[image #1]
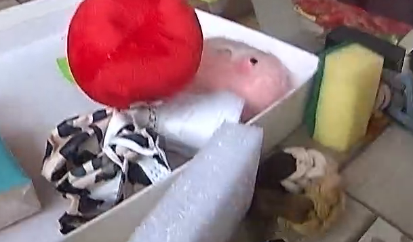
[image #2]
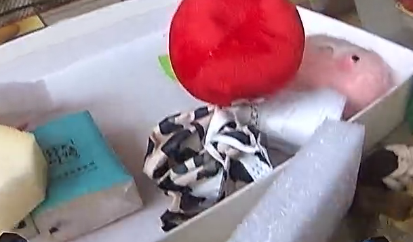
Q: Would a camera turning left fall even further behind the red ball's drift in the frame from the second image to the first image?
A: no
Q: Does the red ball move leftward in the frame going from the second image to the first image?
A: yes
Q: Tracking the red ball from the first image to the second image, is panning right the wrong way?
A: no
